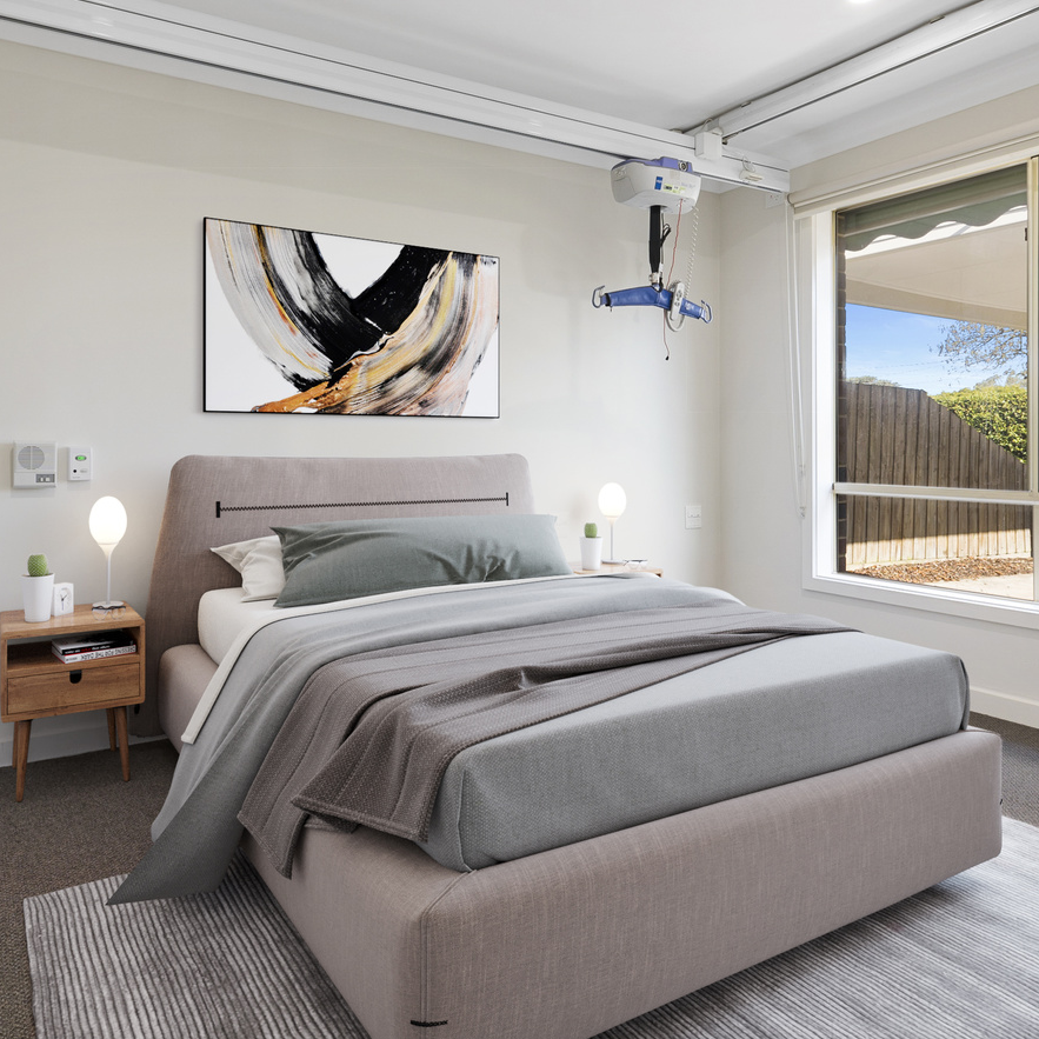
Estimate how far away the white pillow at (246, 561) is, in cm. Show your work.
Endpoints: (213, 552), (278, 537)
Physical span ≈ 24.3 cm
Span in the image = √((278 - 213)² + (552 - 537)²) = 67 px
Focal length ≈ 870 px
Depth = focal length × physical span / span in the image = 870 × 24.3 / 67 = 315.5 cm
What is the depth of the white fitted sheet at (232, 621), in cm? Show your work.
Endpoints: (273, 601), (214, 662)
Physical span ≈ 28.8 cm
Span in the image = √((273 - 214)² + (662 - 601)²) = 85 px
Depth = focal length × physical span / span in the image = 870 × 28.8 / 85 = 294.8 cm
